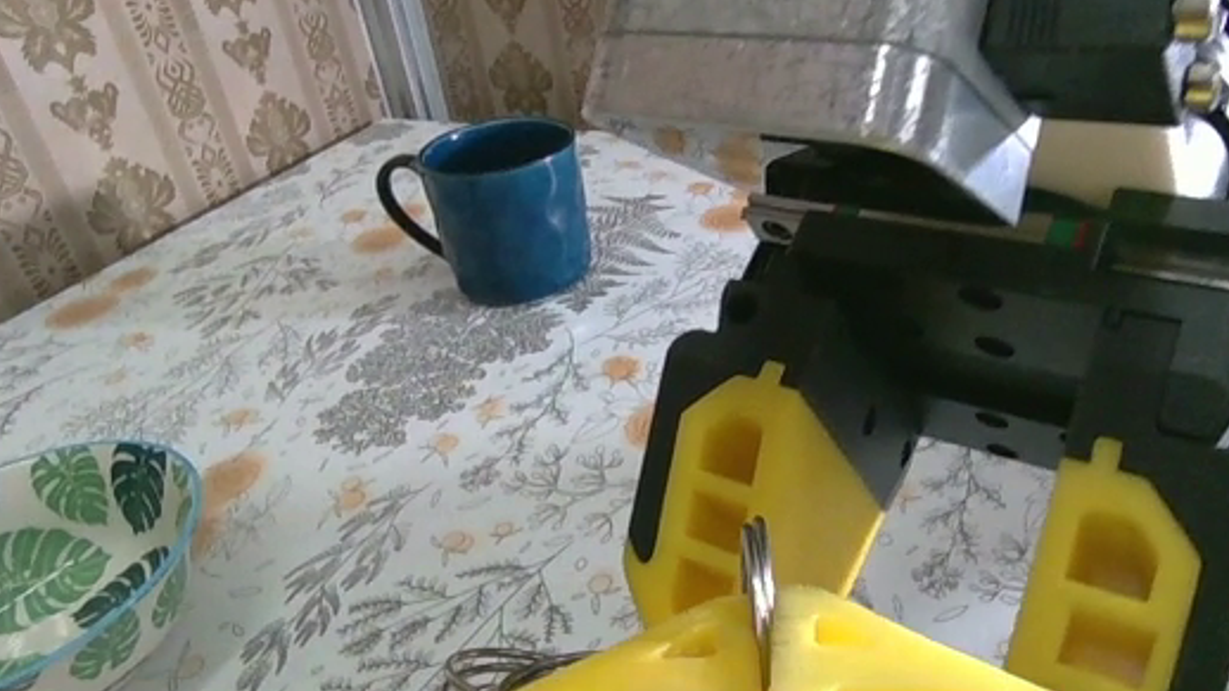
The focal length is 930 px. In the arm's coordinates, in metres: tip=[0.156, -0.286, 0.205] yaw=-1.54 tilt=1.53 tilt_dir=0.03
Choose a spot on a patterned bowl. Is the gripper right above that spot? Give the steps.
Patterned bowl: at (86, 523)
Where the gripper would land: below the image
Offset right in the image ≈ -0.279 m
Offset up in the image ≈ 0.208 m
Image right, in the arm's axes = (cos(yaw), sin(yaw)) = (cos(-1.54), sin(-1.54)) = (0.031, -1.000)
Image up, in the arm's axes = (-sin(yaw), cos(yaw)) = (1.000, 0.031)
Move = offset right · image right + offset up · image up = -0.279 · (0.031, -1.000) + 0.208 · (1.000, 0.031) = (0.199, 0.285) m
New position = tip + move = (0.156, -0.286) + (0.199, 0.285) = (0.355, -0.001) m
Distance to move = √(0.199² + 0.285²) = 0.348 m
Lined up (within 0.02 m)? 0.348 ≥ 0.02, so no
